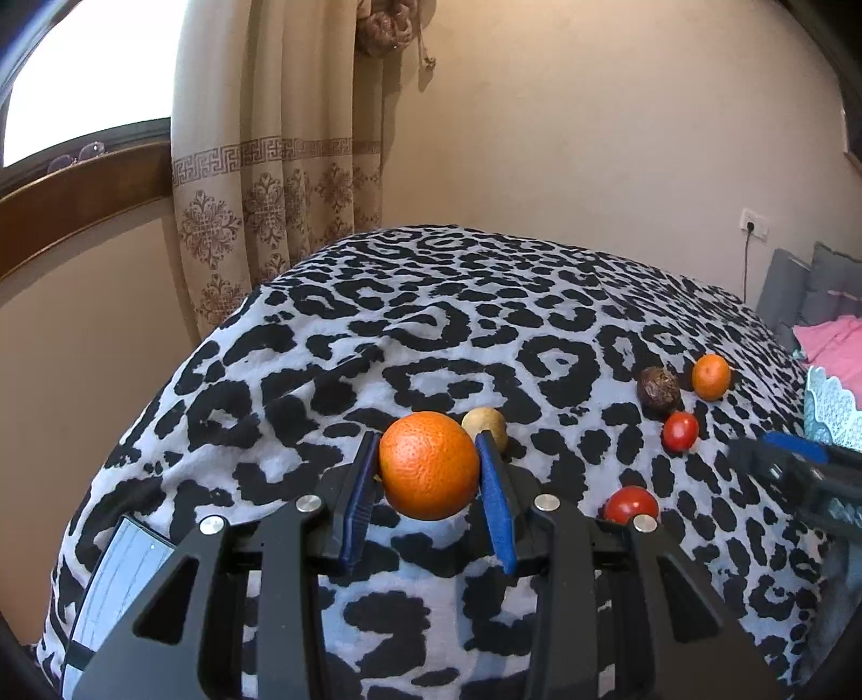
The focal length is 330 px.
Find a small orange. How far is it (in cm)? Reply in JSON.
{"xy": [711, 377], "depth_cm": 20.2}
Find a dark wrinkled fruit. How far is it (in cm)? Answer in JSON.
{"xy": [658, 388], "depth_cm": 20.1}
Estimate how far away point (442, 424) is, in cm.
11.0
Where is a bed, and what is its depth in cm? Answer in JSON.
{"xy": [431, 334], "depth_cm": 25.7}
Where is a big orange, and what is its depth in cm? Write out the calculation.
Position in the image: (429, 464)
Endpoints: (381, 481), (477, 449)
Size in pixels = √((477 − 381)² + (481 − 449)²) = 101 px
Real size ≈ 3.3 cm
Depth = focal length × real size / size in pixels = 330 × 3.3 / 101 = 10.8 cm
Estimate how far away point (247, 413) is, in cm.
17.8
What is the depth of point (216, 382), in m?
0.19
